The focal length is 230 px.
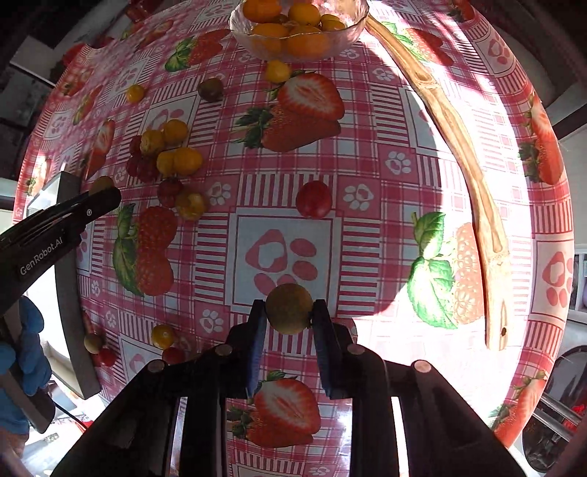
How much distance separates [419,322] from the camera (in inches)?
5.17

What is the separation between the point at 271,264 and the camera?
0.150 metres

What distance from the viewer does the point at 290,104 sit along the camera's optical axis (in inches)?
5.99

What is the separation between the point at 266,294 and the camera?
150 millimetres

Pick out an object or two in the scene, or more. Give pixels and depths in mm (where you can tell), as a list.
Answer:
- similar olive-brown fruit [289,304]: 111 mm
- bowl [354,31]
- long wooden stick [458,146]: 122 mm

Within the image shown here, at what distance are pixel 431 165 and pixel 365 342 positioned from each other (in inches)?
5.36

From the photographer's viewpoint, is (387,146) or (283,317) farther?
(387,146)

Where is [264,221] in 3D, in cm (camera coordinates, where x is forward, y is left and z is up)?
(15.1, 1.6, 1.9)

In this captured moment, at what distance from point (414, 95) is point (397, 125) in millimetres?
44

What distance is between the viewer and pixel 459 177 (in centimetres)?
12.9

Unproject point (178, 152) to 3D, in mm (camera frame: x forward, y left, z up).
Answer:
(147, 84, 75)

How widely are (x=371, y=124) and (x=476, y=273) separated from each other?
0.137m

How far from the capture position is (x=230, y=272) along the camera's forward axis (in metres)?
0.154

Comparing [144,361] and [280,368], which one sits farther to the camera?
[144,361]

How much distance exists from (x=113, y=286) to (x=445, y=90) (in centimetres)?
36.8

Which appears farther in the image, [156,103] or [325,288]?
[156,103]

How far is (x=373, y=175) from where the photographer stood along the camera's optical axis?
140 mm

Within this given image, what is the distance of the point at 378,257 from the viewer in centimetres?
13.8
